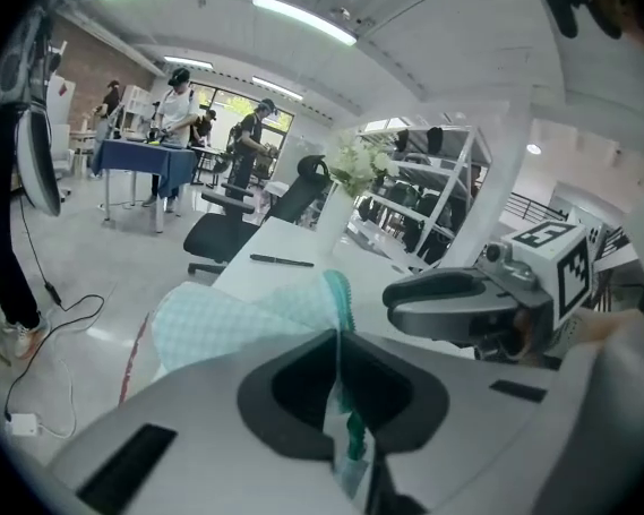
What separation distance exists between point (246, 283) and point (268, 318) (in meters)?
0.18

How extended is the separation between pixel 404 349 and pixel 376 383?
0.02 metres

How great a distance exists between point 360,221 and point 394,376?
2.08 metres

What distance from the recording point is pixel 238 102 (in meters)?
3.25

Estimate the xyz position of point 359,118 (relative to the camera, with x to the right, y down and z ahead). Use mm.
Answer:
(845, -3348, 3317)

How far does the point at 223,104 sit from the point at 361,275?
556.4 cm

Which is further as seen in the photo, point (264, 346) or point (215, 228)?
point (215, 228)

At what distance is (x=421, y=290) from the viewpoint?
0.15 meters

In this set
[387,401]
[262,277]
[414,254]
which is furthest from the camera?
[414,254]

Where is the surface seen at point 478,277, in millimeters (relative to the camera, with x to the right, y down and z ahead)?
(154, 22, 131)

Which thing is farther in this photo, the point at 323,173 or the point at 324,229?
the point at 323,173

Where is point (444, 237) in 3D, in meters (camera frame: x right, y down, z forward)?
(1.335, -0.214, 1.600)

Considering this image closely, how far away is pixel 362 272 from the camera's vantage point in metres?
0.48

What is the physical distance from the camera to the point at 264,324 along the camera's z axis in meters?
0.11

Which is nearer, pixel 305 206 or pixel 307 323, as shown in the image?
pixel 307 323

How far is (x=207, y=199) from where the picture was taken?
62.5 cm

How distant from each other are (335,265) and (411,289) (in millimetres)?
306

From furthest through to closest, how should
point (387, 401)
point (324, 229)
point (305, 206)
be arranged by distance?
point (305, 206)
point (324, 229)
point (387, 401)

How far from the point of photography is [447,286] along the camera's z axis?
0.499 feet

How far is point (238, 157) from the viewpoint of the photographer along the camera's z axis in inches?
76.60

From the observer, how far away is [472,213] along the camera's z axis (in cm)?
118.6

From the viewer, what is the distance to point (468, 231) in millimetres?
1224

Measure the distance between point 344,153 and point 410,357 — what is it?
1.241 feet
